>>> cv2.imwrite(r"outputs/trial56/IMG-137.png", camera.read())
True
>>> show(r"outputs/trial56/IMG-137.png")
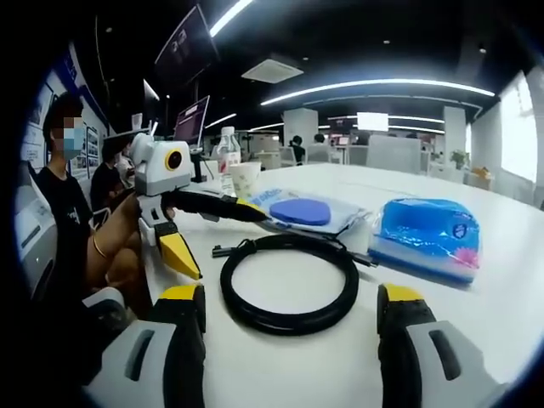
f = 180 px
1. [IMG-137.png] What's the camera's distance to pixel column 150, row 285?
The camera is separated from pixel column 150, row 285 by 12.6 cm.
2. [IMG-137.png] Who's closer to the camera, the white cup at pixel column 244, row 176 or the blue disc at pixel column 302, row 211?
Between the white cup at pixel column 244, row 176 and the blue disc at pixel column 302, row 211, the one that comes first in depth is the blue disc.
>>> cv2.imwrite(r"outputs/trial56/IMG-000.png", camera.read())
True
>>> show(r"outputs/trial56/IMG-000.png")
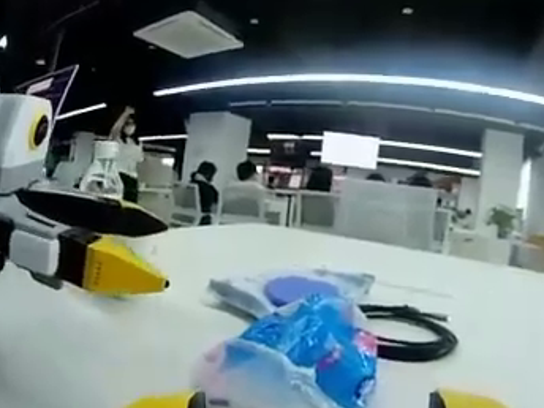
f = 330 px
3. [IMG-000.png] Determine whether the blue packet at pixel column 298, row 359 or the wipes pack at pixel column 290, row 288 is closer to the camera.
For the blue packet at pixel column 298, row 359 versus the wipes pack at pixel column 290, row 288, closer to the camera is the blue packet.
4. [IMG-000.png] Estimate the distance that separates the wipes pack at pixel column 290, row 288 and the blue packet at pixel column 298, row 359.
The estimated distance from the blue packet at pixel column 298, row 359 to the wipes pack at pixel column 290, row 288 is 24.0 cm.
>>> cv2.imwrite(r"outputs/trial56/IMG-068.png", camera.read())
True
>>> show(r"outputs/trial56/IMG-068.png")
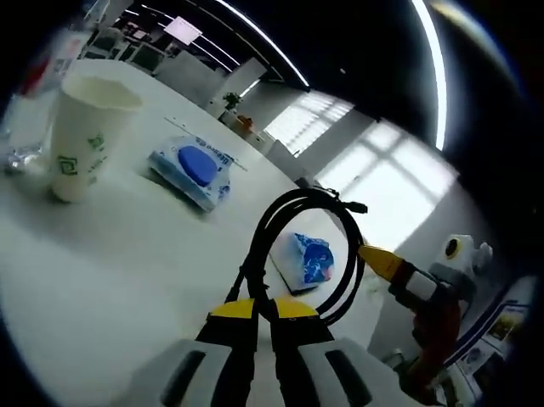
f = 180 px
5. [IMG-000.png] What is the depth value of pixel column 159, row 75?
The depth of pixel column 159, row 75 is 481.3 cm.
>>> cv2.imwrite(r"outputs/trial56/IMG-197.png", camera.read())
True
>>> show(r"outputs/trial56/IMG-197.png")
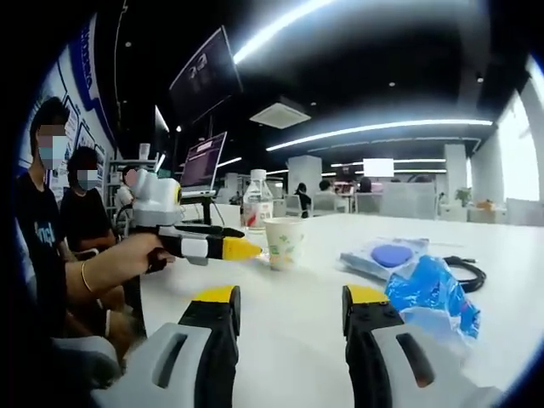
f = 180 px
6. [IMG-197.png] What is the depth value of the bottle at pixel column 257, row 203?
The bottle at pixel column 257, row 203 has a depth from the camera of 33.4 cm.
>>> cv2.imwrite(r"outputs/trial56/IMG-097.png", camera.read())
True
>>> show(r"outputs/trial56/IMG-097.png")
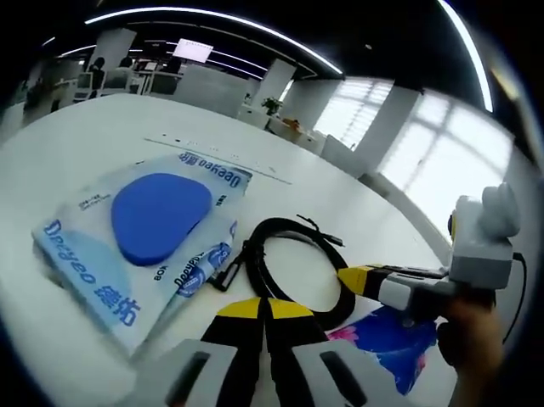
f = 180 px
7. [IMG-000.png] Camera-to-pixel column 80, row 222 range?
The distance between the lens and pixel column 80, row 222 is 23.8 cm.
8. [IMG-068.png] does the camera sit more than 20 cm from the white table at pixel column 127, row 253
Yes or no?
No
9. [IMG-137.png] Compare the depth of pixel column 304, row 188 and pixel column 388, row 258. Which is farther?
Ranking pixel column 304, row 188 and pixel column 388, row 258 by depth, the farther comes out as pixel column 304, row 188.
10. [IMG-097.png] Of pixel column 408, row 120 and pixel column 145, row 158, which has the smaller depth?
Comparing pixel column 408, row 120 with pixel column 145, row 158, the nearer to the camera is pixel column 145, row 158.
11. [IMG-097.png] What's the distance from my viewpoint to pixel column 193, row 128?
Along the camera's viewing axis, pixel column 193, row 128 is 37.1 cm out.
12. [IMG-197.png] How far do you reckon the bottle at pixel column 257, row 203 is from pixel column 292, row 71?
The 3D distance between the bottle at pixel column 257, row 203 and pixel column 292, row 71 comes to 271.6 cm.
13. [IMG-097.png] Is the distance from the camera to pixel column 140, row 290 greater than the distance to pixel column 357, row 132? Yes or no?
No
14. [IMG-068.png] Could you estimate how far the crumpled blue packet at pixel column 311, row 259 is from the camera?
The crumpled blue packet at pixel column 311, row 259 is at a depth of 26.7 cm.
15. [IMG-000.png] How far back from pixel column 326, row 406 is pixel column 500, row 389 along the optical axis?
From the camera, pixel column 500, row 389 is more distant than pixel column 326, row 406 by 5.0 cm.
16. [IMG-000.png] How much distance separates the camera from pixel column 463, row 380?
The camera depth at pixel column 463, row 380 is 21.3 cm.
